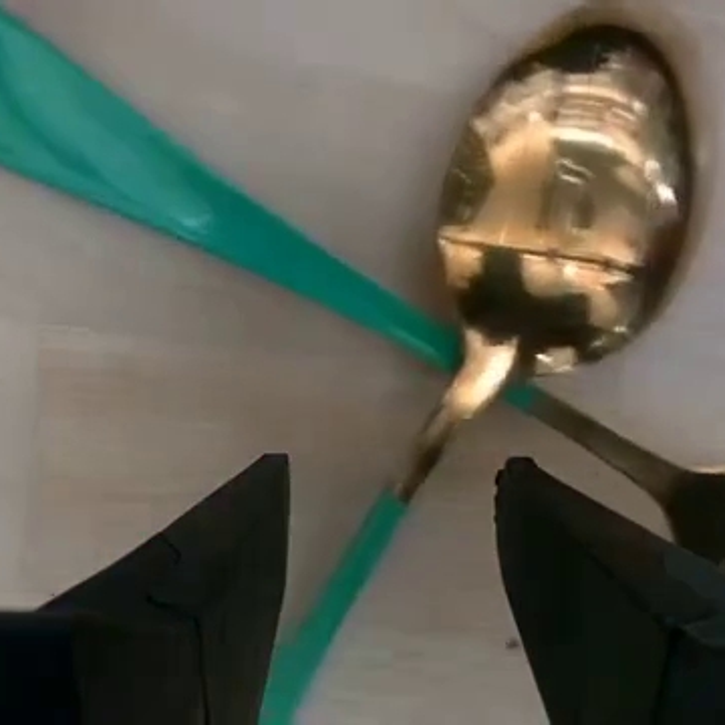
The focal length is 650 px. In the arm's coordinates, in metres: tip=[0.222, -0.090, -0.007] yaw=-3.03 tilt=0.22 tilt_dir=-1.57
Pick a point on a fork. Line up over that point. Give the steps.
Fork: at (129, 150)
Where the gripper would land: (393, 470)
Gap right in the picture ≈ -0.041 m
Gap up in the picture ≈ 0.052 m
Picture right, in the arm's axes = (cos(yaw), sin(yaw)) = (cos(-3.03), sin(-3.03)) = (-0.994, -0.111)
Picture up, in the arm's axes = (-sin(yaw), cos(yaw)) = (0.111, -0.994)
Move = gap right × picture right + gap up × picture up = -0.041 × (-0.994, -0.111) + 0.052 × (0.111, -0.994) = (0.047, -0.047) m
Goal = tip + move = (0.222, -0.090) + (0.047, -0.047) = (0.269, -0.137) m
Length of the move = √(0.047² + (-0.047)²) = 0.066 m
Lined up before the move (within 0.02 m)? 0.066 ≥ 0.02, so no
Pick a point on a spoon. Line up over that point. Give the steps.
Spoon: at (564, 170)
Where the gripper would land: (393, 470)
Gap right in the picture ≈ 0.023 m
Gap up in the picture ≈ 0.048 m
Picture right, in the arm's axes = (cos(yaw), sin(yaw)) = (cos(-3.03), sin(-3.03)) = (-0.994, -0.111)
Picture up, in the arm's axes = (-sin(yaw), cos(yaw)) = (0.111, -0.994)
Move = gap right × picture right + gap up × picture up = 0.023 × (-0.994, -0.111) + 0.048 × (0.111, -0.994) = (-0.018, -0.050) m
Goal = tip + move = (0.222, -0.090) + (-0.018, -0.050) = (0.204, -0.140) m
Length of the move = √((-0.018)² + (-0.050)²) = 0.053 m
Lined up before the move (within 0.02 m)? 0.053 ≥ 0.02, so no
